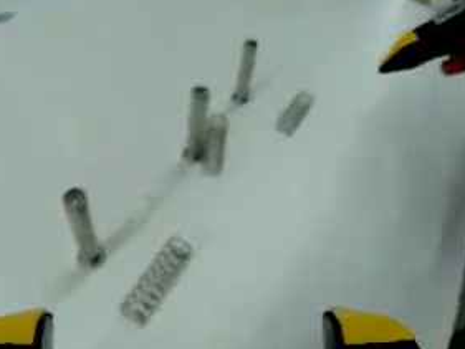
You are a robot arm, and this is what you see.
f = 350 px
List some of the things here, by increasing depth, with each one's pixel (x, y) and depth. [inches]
- metal cylindrical pin: [90, 250]; 7.2 in
- metal spring: [169, 262]; 7.8 in
- metal cylindrical pin: [194, 149]; 9.8 in
- metal cylindrical pin: [217, 126]; 10.4 in
- metal cylindrical pin: [293, 114]; 11.4 in
- metal cylindrical pin: [240, 95]; 12.1 in

